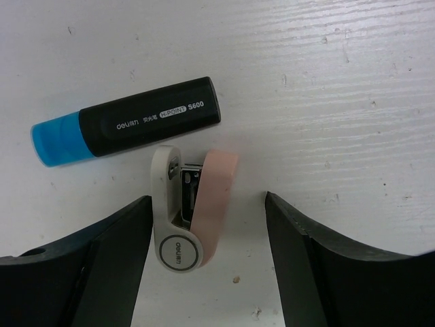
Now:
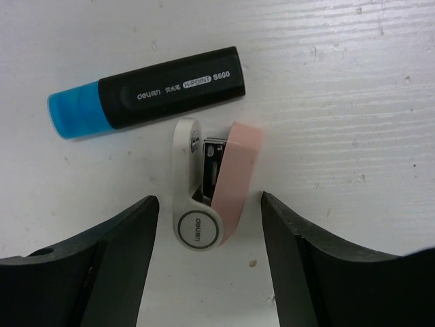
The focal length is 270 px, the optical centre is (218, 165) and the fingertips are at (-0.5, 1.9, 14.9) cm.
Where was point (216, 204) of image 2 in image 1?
[195, 228]
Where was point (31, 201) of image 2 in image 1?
[20, 225]
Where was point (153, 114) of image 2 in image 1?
[132, 142]
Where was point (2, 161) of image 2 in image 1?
out of view
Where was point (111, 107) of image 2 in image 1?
[91, 137]
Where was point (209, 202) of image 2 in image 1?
[188, 225]
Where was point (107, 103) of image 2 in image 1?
[87, 133]
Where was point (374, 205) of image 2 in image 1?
[349, 222]
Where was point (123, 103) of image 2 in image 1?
[103, 133]
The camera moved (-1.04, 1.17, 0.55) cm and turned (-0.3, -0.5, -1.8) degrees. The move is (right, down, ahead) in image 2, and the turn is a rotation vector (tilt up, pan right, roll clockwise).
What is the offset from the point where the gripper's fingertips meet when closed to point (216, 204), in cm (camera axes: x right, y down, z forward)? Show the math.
Same point in image 1: (195, 228)
Lens distortion: small
Corrected for the turn = (195, 228) rotated by (0.3, 0.5, 1.8) degrees = (195, 226)
Shift in y = 226 - 204 = 22 px
Pixels from centre = 226 - 165 = 61 px
Depth = (focal length * move down - pixels from centre * move ahead) / shift = (270 * 1.17 - 61 * 0.55) / 22 = (315.9 - 33.55) / 22 = 282.35 / 22 = 12.8 cm
Right of the camera = (x - centre x) * depth / focal length = (216 - 218) * 12.8 / 270 = -0.1 cm
Down from the camera = (y - centre y) * depth / focal length = (204 - 165) * 12.8 / 270 = 1.8 cm
From the fingertips = (right, down, depth) - fingertips = (-0.1, 1.8, 12.8) - (-0.5, 1.9, 14.9) = (0.4, -0.1, -2.1) cm
If I closed now, would that point be between the fingertips? maybe
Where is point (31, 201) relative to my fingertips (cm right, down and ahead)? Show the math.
Same point in image 1: (20, 225)
Lens distortion: small
Corrected for the turn = (20, 225) rotated by (0.3, 0.5, 1.8) degrees = (22, 217)
Shift in y = 217 - 201 = 16 px
Pixels from centre = 217 - 165 = 52 px
Depth = (focal length * move down - pixels from centre * move ahead) / shift = (270 * 1.17 - 52 * 0.55) / 16 = (315.9 - 28.6) / 16 = 287.3 / 16 = 18.0 cm
Right of the camera ≈ -12.7 cm
Down from the camera ≈ 2.4 cm
From the fingertips = (right, down, depth) - fingertips = (-12.7, 2.4, 18.0) - (-0.5, 1.9, 14.9) = (-12.2, 0.5, 3.1) cm
If I closed now, would that point be between the fingertips? no
